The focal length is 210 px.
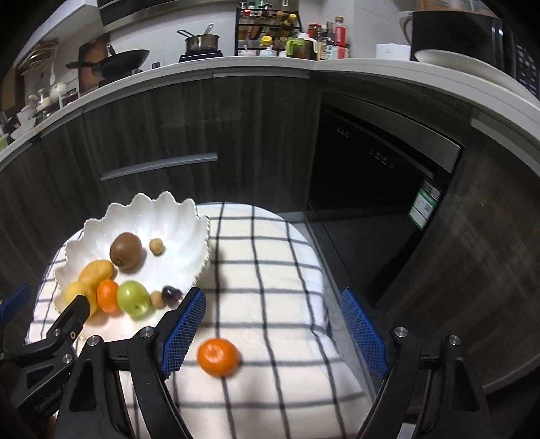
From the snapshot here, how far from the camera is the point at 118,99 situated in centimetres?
50.5

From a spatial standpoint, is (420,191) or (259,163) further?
(259,163)

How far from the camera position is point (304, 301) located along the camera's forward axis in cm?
27.3

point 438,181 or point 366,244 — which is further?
point 366,244

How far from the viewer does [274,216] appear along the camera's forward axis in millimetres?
408

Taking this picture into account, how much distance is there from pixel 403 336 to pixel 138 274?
34.6 centimetres

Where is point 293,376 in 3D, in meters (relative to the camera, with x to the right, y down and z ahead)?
(0.023, 0.164, 0.197)

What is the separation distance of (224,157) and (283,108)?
305 millimetres

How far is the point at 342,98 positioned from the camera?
0.511m

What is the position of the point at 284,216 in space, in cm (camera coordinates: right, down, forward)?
(5.7, -8.4, 106.1)

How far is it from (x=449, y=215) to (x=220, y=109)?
2.502 ft

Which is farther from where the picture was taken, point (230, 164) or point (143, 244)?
point (230, 164)

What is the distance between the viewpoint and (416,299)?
0.336 metres

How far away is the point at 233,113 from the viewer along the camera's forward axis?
677 mm

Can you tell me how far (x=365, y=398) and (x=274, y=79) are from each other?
0.878 metres

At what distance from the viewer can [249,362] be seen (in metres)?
0.208

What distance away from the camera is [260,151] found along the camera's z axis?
804 millimetres
